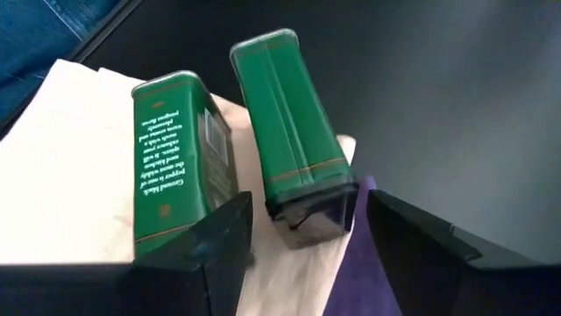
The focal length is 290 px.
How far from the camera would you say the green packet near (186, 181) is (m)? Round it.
Depth: 0.11 m.

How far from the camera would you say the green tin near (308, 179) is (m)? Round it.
Depth: 0.09 m.

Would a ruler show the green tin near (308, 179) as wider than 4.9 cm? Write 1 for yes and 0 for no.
0

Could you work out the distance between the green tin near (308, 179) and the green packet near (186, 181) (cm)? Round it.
That's roughly 5 cm.

